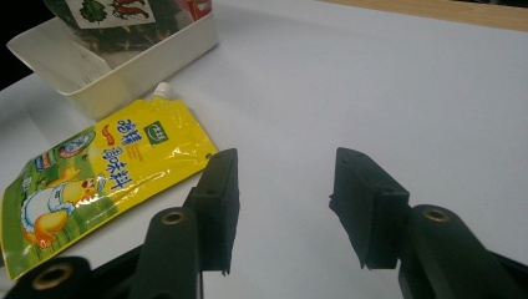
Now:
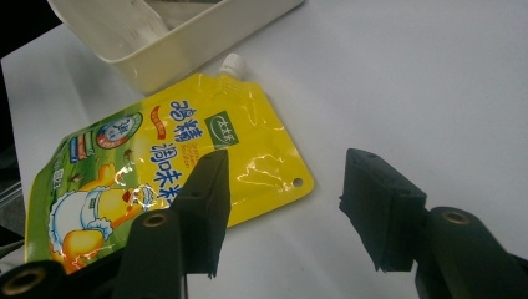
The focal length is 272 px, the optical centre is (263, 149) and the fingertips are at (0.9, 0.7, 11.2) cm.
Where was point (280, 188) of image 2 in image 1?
[196, 161]
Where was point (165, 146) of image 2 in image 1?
[113, 148]
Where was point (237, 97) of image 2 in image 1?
[166, 111]
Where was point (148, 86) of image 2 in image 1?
[99, 113]
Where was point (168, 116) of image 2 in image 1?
[116, 130]
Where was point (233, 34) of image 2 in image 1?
[164, 70]
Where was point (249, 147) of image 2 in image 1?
[176, 140]
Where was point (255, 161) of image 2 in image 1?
[179, 148]
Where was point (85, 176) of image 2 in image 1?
[50, 177]
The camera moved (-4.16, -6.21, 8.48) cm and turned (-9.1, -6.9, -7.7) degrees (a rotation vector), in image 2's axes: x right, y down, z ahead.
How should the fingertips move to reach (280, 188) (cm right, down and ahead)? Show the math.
Same point in image 1: (196, 161)
Lens distortion: small
Without the rotation = (196, 161) rotated by (9.1, 6.9, 7.7) degrees = (231, 111)
Disparity in y = 111 - 188 = -77 px
Pixels from centre = 111 - 149 = -38 px
Depth = (focal length × move down - pixels from centre × move ahead) / disparity = (272 × (-6.21) - (-38) × 8.48) / (-77) = (-1689.12 - (-322.24)) / (-77) = -1366.88 / (-77) = 17.8 cm
Right of the camera = (x - centre x) × depth / focal length = (280 - 263) × 17.8 / 272 = 1.1 cm
Down from the camera = (y - centre y) × depth / focal length = (188 - 149) × 17.8 / 272 = 2.6 cm
Offset = (right, down, depth) - fingertips = (1.1, 2.6, 17.8) - (0.9, 0.7, 11.2) = (0.2, 1.9, 6.6) cm
Between the fingers? no
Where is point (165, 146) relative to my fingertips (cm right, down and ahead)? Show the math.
Same point in image 1: (113, 148)
Lens distortion: small
Without the rotation = (113, 148) rotated by (9.1, 6.9, 7.7) degrees = (155, 88)
Disparity in y = 88 - 146 = -58 px
Pixels from centre = 88 - 149 = -61 px
Depth = (focal length × move down - pixels from centre × move ahead) / disparity = (272 × (-6.21) - (-61) × 8.48) / (-58) = (-1689.12 - (-517.28)) / (-58) = -1171.84 / (-58) = 20.2 cm
Right of the camera = (x - centre x) × depth / focal length = (165 - 263) × 20.2 / 272 = -7.3 cm
Down from the camera = (y - centre y) × depth / focal length = (146 - 149) × 20.2 / 272 = -0.2 cm
Offset = (right, down, depth) - fingertips = (-7.3, -0.2, 20.2) - (0.9, 0.7, 11.2) = (-8.2, -0.9, 9.0) cm
Between the fingers? no
